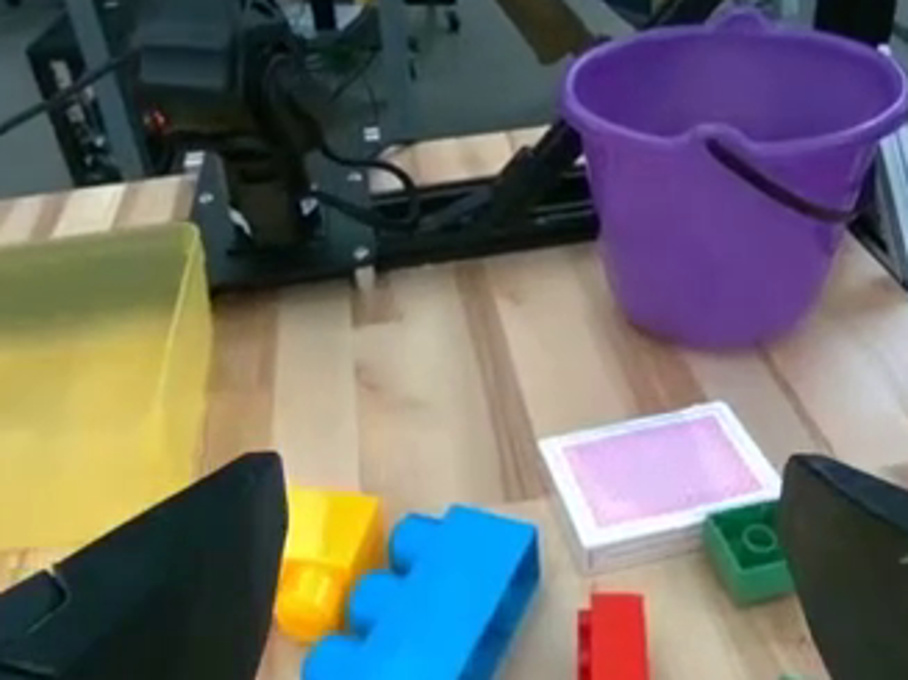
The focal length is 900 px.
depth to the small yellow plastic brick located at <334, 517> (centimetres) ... 37.2
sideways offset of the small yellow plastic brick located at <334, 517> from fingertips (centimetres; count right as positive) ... -6.3
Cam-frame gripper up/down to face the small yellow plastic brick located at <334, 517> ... down
